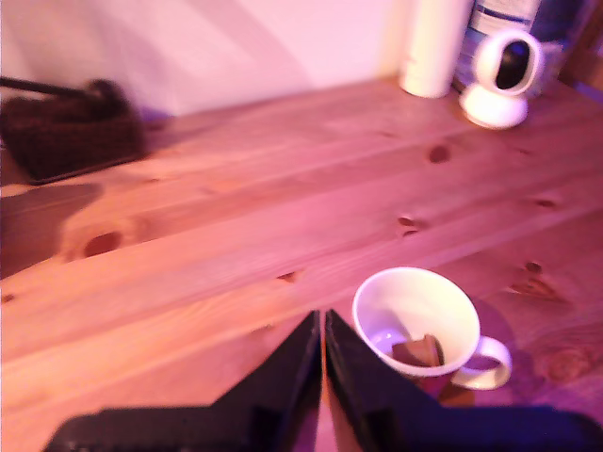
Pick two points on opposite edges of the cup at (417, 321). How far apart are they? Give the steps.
True span: about 12.2 cm
Opposite edges: (372, 276), (486, 389)
Span in pixels = sqrt((486 - 372)^2 + (389 - 276)^2) = 161 px
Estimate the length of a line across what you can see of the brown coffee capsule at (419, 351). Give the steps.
True span: about 3.6 cm
Opposite edges: (393, 355), (440, 349)
Span in pixels = sqrt((440 - 393)^2 + (355 - 349)^2) = 47 px
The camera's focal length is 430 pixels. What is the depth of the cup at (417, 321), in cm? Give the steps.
Distance from the camera = focal length * true span / span in pixels = 430 * 12.2 / 161 = 32.6 cm
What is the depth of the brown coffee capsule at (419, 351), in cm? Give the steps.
Distance from the camera = focal length * true span / span in pixels = 430 * 3.6 / 47 = 32.9 cm
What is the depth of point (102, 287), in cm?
39.5
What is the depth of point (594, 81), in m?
0.708
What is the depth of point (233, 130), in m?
0.593
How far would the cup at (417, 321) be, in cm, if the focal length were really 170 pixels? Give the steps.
Distance from the camera = focal length * true span / span in pixels = 170 * 12.2 / 161 = 12.9 cm
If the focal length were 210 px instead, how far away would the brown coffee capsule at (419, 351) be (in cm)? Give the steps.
Distance from the camera = focal length * true span / span in pixels = 210 * 3.6 / 47 = 16.1 cm
